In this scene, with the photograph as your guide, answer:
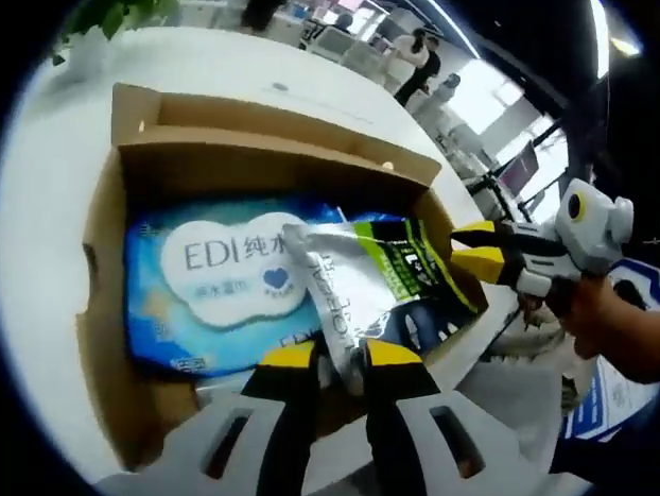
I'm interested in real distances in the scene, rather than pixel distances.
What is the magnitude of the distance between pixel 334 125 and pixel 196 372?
32.8 centimetres

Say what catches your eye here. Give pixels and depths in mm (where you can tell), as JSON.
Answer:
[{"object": "white desk", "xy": [36, 192]}, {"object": "flat blue-and-white wipes pack", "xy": [206, 283], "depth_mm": 122}]

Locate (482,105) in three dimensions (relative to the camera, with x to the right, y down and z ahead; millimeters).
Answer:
(3250, -3080, 3261)

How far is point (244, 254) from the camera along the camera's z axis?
140 mm

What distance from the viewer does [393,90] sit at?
7.680 feet

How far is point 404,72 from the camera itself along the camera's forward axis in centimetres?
203.5

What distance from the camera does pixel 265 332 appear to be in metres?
0.128

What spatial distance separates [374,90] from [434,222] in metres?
0.857

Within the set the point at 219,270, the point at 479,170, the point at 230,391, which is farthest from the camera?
the point at 479,170

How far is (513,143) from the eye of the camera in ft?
9.765

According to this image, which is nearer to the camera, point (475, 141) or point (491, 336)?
point (491, 336)

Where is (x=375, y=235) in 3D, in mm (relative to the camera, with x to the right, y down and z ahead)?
(38, -11, 187)

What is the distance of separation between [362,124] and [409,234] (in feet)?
1.229

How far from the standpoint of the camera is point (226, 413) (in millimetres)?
47

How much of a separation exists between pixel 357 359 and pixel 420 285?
0.294 ft

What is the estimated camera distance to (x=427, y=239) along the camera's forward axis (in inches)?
8.93

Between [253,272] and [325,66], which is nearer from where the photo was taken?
[253,272]

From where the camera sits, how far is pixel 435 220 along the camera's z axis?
0.230 meters
